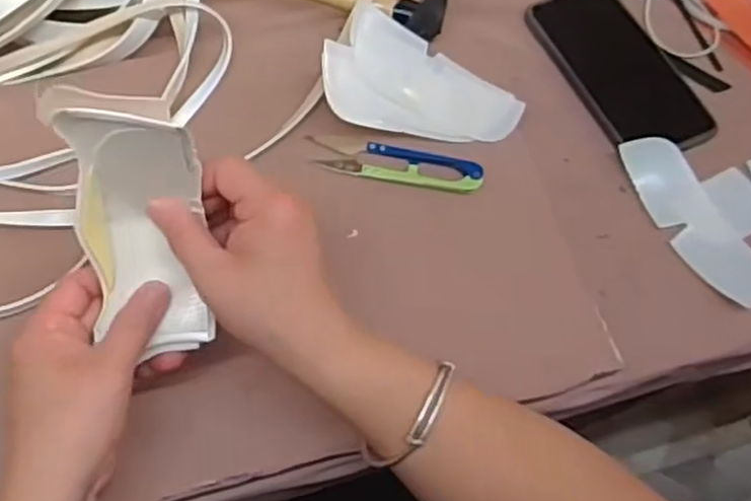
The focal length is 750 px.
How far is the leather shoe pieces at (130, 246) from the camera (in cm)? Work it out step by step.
Edges: (79, 90), (148, 360)
True size ~ 14.0 cm
Size in pixels = sqrt((148 - 79)**2 + (360 - 90)**2) = 279 px
Depth = focal length * true size / size in pixels = 750 * 14.0 / 279 = 37.6 cm
